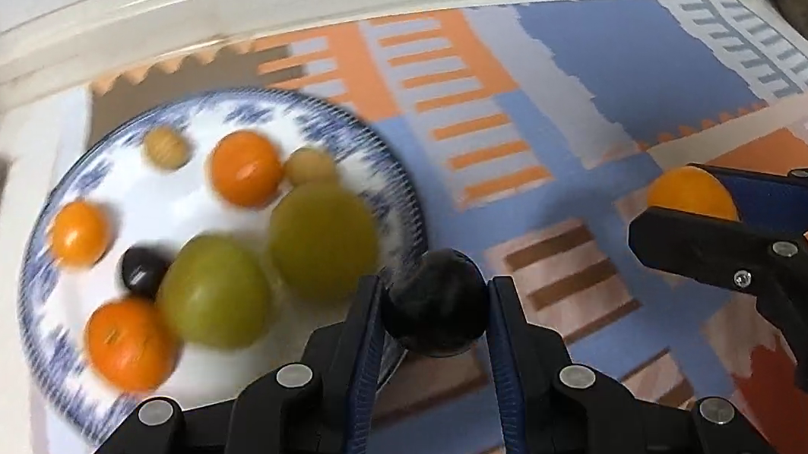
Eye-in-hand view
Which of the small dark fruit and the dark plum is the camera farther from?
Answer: the small dark fruit
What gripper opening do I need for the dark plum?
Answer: 3 cm
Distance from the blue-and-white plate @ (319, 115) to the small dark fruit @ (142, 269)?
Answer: 13 cm
